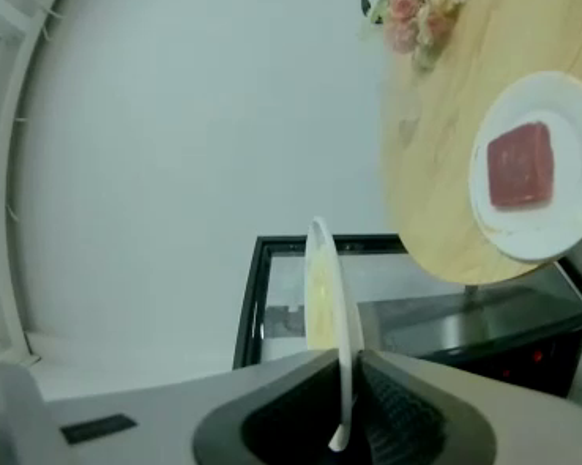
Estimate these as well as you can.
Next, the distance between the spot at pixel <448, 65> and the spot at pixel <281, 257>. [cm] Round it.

56 centimeters

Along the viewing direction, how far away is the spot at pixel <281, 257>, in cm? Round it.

66 centimeters

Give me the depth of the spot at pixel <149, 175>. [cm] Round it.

107 centimeters

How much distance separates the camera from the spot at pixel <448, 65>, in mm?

247 millimeters

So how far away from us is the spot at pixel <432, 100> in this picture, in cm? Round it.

30 centimeters

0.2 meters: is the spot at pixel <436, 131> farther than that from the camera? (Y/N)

Y

